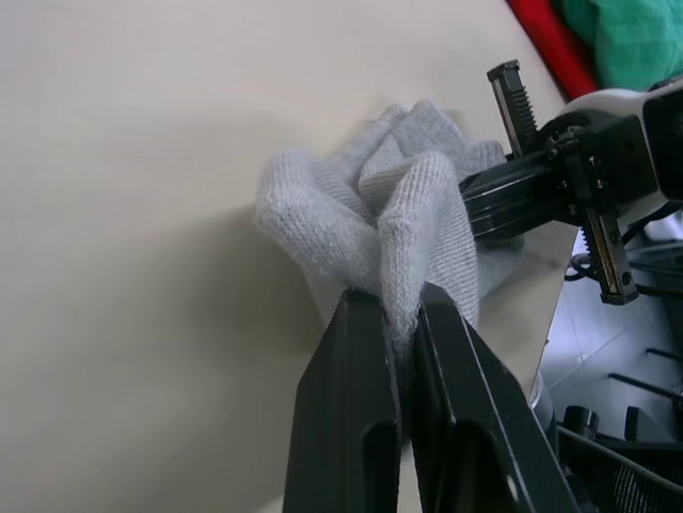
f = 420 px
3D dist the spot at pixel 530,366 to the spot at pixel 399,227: 6.5 in
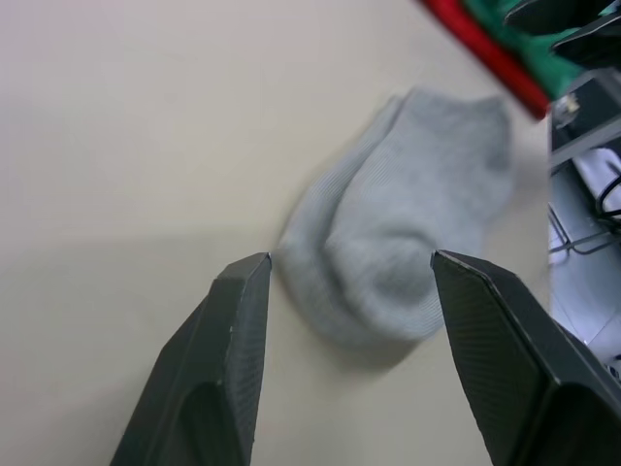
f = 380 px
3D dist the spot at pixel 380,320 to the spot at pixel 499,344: 3.1 in
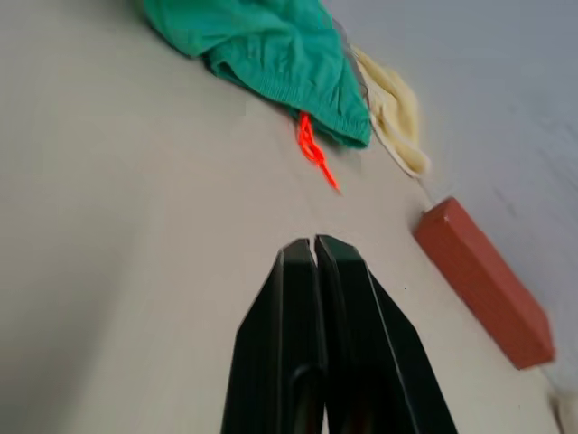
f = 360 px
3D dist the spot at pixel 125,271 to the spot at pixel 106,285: 0.5 in
